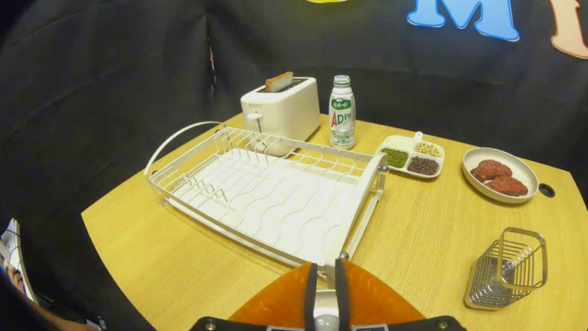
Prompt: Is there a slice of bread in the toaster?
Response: Yes, a slice of bread is protruding from the toaster.

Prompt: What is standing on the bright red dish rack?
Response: The rack is white, and it is empty.

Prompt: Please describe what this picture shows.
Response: The picture shows a wooden table holding a dish rack, a toaster, a bottle, a divided dish of beans, a plate of reddish-brown patties and a small wire basket, with a gripper at the lower edge.

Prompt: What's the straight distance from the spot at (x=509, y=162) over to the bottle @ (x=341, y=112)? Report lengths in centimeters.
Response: 46.4

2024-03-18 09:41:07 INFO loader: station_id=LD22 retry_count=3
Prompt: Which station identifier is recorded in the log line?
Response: LD22

